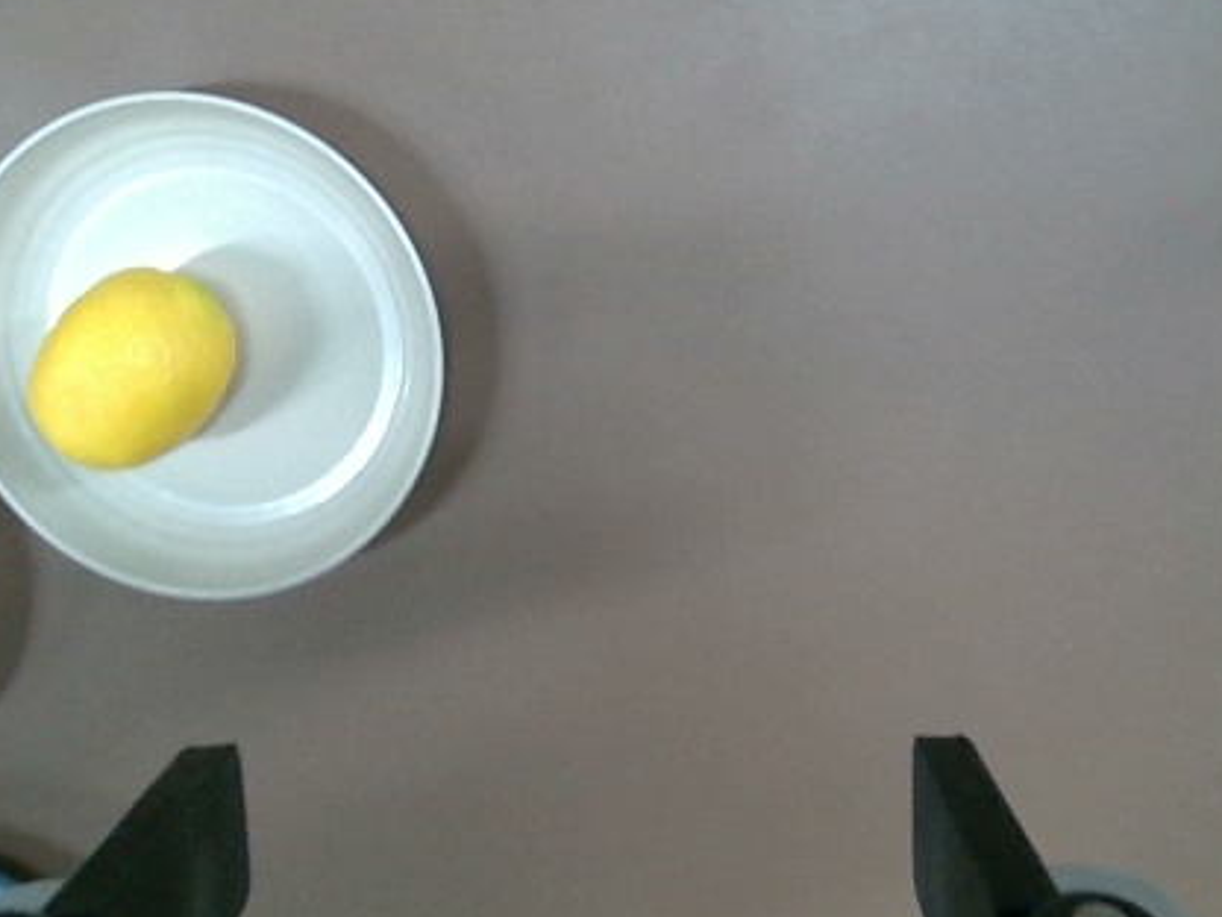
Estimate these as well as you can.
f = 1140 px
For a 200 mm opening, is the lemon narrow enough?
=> Yep.
